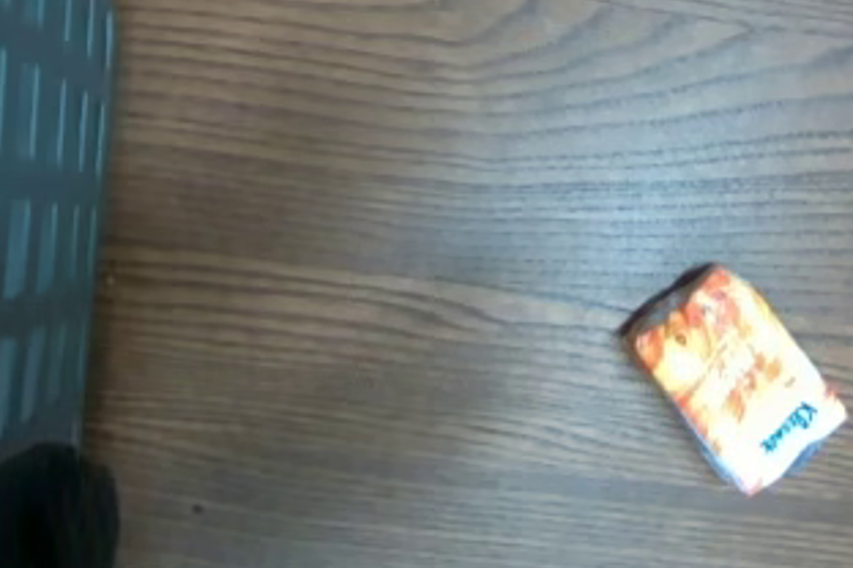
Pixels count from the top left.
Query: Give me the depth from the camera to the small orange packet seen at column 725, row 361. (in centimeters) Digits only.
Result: 33.7
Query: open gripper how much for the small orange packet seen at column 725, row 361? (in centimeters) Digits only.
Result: 5.0
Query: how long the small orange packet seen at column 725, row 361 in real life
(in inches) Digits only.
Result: 3.1
